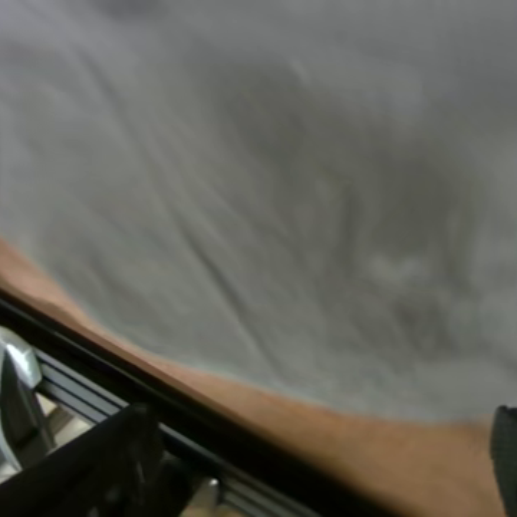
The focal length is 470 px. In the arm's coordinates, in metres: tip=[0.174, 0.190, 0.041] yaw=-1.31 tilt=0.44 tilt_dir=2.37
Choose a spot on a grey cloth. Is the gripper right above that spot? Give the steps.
Grey cloth: at (418, 208)
Where the gripper would land: (397, 272)
Gap right in the picture ≈ 0.004 m
Gap up in the picture ≈ 0.023 m
Picture right, in the arm's axes = (cos(yaw), sin(yaw)) = (cos(-1.31), sin(-1.31)) = (0.258, -0.966)
Picture up, in the arm's axes = (-sin(yaw), cos(yaw)) = (0.966, 0.258)
Move = gap right · picture right + gap up · picture up = 0.004 · (0.258, -0.966) + 0.023 · (0.966, 0.258) = (0.023, 0.002) m
Target = tip + move = (0.174, 0.190) + (0.023, 0.002) = (0.197, 0.192) m
Distance to move = √(0.023² + 0.002²) = 0.023 m
Lined up (within 0.02 m)? 0.023 ≥ 0.02, so no
